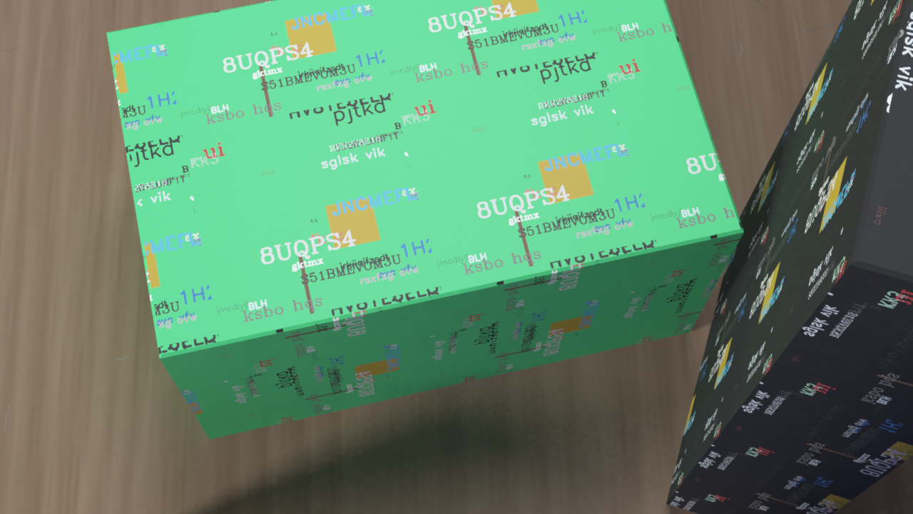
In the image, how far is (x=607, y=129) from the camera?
0.363 meters

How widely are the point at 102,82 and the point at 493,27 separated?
0.508 ft

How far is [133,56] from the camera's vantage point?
369 mm

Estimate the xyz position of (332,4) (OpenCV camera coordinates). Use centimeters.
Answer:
(-3.4, -6.9, 37.6)

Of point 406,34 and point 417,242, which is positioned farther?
point 406,34

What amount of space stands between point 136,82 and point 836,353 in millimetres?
200

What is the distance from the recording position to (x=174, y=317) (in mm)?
342

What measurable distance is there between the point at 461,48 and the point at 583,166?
4.8 centimetres

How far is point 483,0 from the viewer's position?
0.377m

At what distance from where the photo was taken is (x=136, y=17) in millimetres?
469

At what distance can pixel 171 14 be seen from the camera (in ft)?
1.539

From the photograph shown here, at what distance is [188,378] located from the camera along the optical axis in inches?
14.05

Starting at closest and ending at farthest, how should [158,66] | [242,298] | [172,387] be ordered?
[242,298] → [158,66] → [172,387]

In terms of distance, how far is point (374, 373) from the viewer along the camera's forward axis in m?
0.391

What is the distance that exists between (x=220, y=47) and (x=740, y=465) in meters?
0.177

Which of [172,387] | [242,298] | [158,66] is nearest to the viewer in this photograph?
[242,298]

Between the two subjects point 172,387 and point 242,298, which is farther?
point 172,387

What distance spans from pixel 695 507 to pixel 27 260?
0.222m

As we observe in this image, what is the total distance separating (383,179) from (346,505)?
0.108 meters

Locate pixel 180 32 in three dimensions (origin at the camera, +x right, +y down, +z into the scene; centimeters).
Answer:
(-7.5, -6.1, 37.2)

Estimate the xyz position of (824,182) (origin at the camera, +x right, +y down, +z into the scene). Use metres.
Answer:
(0.076, -0.015, 0.281)

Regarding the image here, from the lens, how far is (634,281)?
0.370 metres
